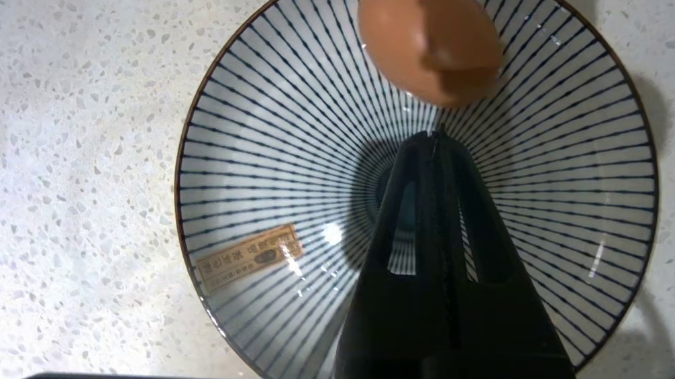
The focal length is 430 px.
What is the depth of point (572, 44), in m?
0.17
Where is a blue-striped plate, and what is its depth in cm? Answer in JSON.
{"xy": [260, 161], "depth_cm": 18.1}
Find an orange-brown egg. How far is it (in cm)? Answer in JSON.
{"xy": [427, 38], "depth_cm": 15.0}
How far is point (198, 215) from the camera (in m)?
0.17
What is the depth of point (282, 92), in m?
0.18
